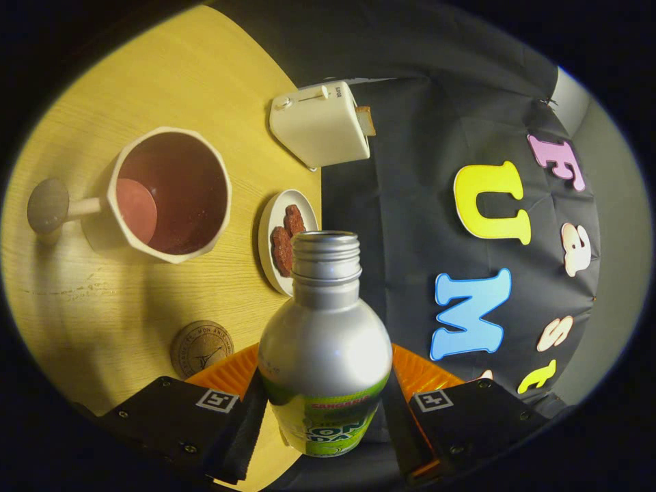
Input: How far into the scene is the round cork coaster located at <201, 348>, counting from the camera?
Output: approx. 17.2 cm
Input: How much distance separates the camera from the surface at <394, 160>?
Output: approx. 65.7 cm
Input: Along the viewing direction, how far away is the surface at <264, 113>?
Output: approx. 35.6 cm
